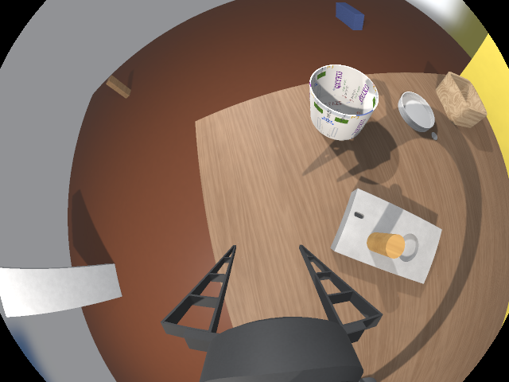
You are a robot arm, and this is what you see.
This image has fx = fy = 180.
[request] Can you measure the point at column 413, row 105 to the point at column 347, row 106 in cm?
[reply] 18.2 cm
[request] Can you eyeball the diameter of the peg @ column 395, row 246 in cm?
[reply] 3.0 cm
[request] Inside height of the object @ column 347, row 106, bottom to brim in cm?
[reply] 8.4 cm
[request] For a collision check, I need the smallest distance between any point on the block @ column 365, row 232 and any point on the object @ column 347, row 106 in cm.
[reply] 9.7 cm
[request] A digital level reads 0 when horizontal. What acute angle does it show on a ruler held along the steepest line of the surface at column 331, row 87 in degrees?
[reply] 87°
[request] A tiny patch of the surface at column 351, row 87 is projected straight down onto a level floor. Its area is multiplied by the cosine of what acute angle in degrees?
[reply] 88°
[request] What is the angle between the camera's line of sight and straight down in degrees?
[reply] 18°
